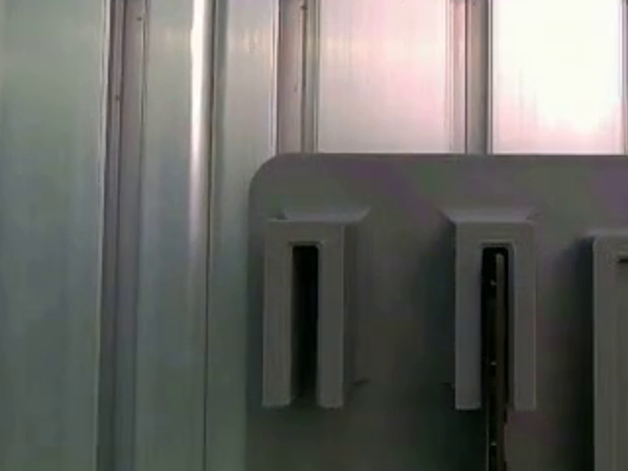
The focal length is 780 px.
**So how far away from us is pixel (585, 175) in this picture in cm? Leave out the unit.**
16

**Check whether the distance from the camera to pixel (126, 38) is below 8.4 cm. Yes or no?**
No

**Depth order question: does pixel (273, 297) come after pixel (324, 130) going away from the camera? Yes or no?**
No

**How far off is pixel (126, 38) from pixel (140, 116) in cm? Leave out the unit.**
2

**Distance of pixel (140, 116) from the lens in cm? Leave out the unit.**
18

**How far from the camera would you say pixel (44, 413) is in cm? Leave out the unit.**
18

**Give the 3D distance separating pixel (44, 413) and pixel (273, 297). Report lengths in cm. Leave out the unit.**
7

